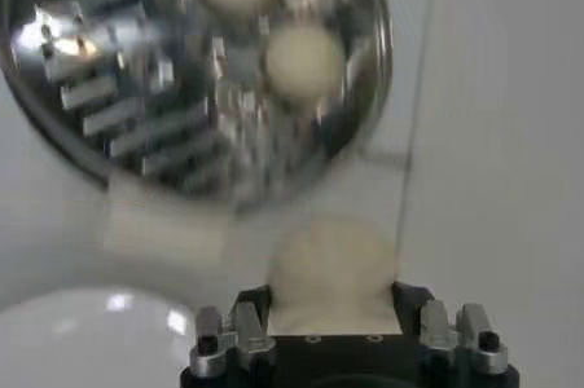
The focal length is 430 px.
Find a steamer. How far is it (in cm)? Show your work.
Pixel: (168, 70)
Edge pixels: (8, 83), (391, 83)
Apparent span = 391 - 8 = 383 px
Actual span: about 28.7 cm
Depth = focal length * actual span / apparent span = 430 * 28.7 / 383 = 32.2 cm
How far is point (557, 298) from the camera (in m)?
0.71
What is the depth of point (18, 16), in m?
0.30
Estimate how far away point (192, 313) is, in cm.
45.4
